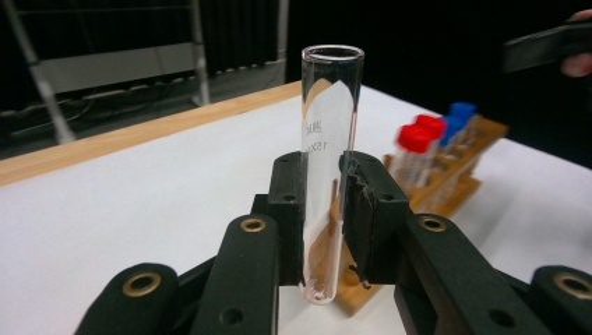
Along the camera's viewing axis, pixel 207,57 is 2.27 m out.
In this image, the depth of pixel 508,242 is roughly 0.30 m.
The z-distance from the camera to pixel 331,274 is 0.10 m.
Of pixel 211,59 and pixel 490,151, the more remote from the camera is pixel 211,59.
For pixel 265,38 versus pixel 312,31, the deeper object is pixel 265,38.
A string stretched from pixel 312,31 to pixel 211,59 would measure 1.16 m.
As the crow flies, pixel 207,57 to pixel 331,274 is 2.43 m.
